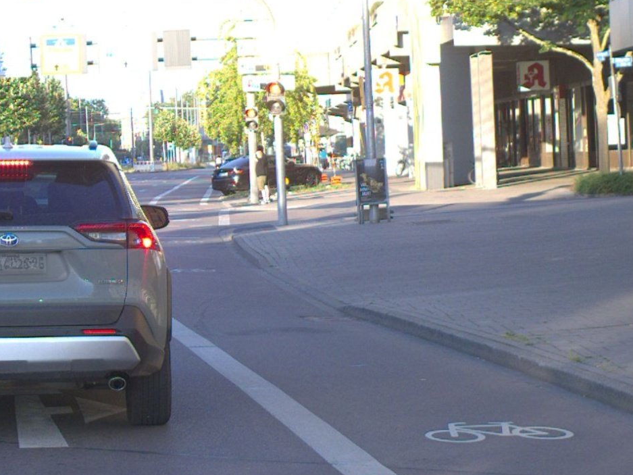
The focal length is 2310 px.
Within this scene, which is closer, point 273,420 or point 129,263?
point 129,263

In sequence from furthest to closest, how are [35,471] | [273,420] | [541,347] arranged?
[541,347] → [273,420] → [35,471]

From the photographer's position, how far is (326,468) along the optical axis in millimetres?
11689

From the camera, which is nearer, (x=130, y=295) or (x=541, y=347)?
(x=130, y=295)

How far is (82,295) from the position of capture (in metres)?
12.3

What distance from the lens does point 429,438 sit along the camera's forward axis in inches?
508

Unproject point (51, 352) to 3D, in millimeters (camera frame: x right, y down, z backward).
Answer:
(-1425, 613, -12385)

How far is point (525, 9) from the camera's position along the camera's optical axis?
64541 millimetres

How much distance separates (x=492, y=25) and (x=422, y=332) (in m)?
49.4

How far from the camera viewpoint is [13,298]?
1229 cm

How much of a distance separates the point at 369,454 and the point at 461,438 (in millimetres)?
765

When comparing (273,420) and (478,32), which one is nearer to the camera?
(273,420)

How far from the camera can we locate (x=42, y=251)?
40.4ft

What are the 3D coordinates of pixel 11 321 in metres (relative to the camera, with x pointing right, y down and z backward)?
(-1.62, 0.45, -12.25)

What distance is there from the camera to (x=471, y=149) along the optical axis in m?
75.4

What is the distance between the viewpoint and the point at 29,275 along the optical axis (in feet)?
40.3

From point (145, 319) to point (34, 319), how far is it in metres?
0.60

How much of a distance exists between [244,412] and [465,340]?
17.1ft

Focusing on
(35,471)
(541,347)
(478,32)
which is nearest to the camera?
(35,471)

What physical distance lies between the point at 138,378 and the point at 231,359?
19.8 ft

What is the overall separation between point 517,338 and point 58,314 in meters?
6.56

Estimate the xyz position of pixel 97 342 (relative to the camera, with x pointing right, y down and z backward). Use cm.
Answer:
(-117, 56, -1230)

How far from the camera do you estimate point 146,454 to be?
12373 millimetres
